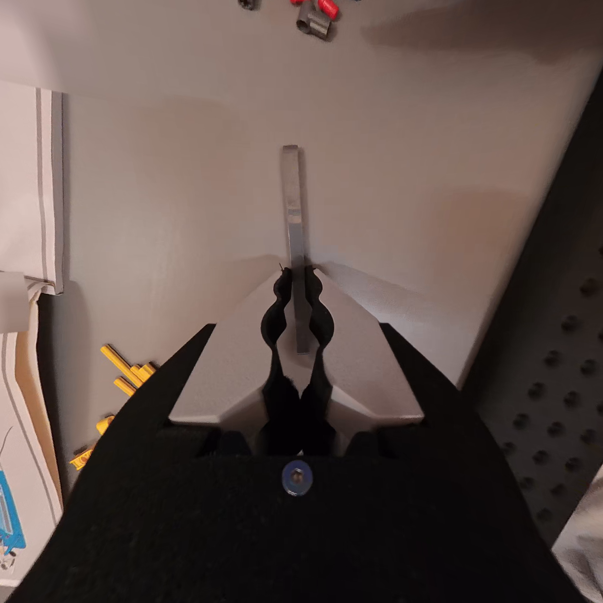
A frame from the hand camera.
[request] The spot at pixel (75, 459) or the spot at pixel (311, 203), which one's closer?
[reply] spot at pixel (311, 203)
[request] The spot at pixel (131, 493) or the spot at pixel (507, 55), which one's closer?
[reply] spot at pixel (131, 493)
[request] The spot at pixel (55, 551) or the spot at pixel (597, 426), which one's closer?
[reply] spot at pixel (55, 551)
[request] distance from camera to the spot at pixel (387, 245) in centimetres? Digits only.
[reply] 15.0
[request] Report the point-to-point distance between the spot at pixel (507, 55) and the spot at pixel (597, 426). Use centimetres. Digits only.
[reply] 22.0
